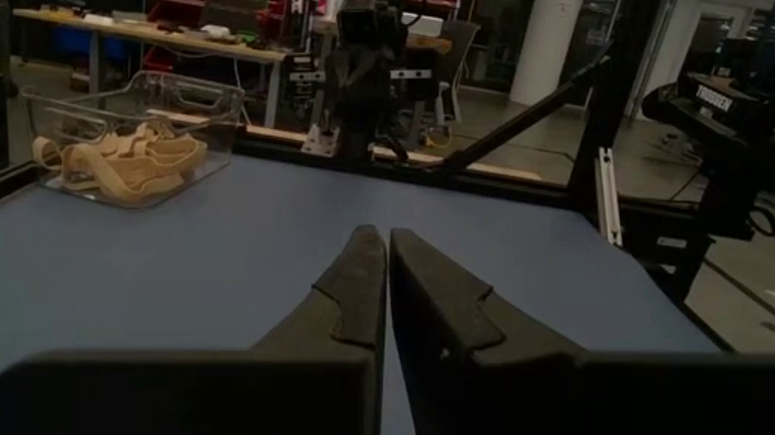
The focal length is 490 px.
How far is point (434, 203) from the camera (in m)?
0.696
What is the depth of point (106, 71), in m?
3.255
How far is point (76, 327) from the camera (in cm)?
34.8
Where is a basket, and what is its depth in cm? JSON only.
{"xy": [133, 142], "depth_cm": 61.1}
